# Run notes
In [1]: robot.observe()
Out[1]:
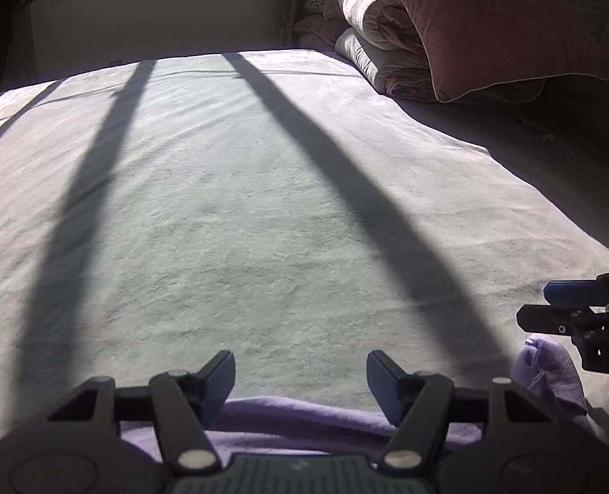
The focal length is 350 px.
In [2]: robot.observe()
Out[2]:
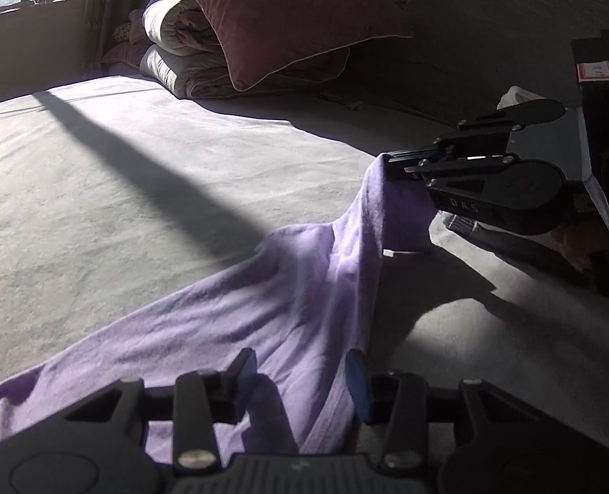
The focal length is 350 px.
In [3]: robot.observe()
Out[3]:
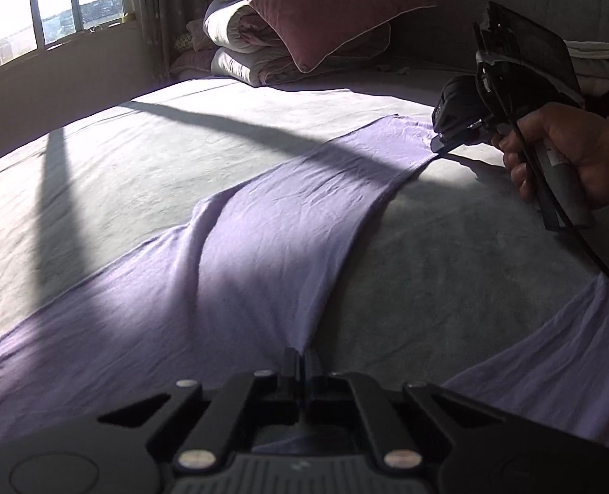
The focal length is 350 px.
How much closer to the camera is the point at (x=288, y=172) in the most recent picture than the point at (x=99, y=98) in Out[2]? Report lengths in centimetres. 35.1
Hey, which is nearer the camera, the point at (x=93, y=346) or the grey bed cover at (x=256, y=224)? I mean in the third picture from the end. point at (x=93, y=346)
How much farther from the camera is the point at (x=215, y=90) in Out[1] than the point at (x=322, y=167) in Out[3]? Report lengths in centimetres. 32.3
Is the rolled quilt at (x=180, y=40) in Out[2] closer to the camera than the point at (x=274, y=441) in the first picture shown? nope
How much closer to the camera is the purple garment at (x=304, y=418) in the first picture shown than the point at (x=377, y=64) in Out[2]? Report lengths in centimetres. 69.9
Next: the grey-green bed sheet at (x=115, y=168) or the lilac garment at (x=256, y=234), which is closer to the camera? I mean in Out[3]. lilac garment
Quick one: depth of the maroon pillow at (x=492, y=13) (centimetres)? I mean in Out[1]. 49.1
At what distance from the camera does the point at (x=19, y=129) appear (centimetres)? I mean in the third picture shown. 164.1
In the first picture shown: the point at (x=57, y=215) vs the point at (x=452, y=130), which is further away point at (x=452, y=130)
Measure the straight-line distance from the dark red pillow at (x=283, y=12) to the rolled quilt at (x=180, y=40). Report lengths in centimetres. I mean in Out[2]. 26.7
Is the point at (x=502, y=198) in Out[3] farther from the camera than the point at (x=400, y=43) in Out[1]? nope
